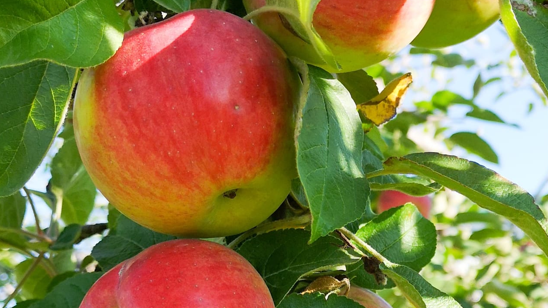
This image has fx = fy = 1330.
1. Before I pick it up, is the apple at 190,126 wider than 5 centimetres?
yes
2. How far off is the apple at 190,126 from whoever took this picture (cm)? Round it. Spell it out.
forty-seven centimetres
